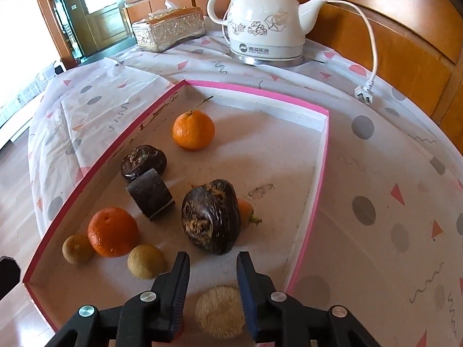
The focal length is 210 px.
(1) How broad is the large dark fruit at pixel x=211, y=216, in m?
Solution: 0.04 m
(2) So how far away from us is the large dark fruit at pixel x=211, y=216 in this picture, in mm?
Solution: 123 mm
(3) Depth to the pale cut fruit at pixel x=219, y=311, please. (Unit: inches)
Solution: 4 in
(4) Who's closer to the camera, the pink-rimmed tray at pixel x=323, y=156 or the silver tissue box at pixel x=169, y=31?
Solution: The pink-rimmed tray
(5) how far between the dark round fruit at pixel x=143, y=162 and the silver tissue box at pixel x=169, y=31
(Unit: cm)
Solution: 45 cm
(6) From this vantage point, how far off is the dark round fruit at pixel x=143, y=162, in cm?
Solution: 17 cm
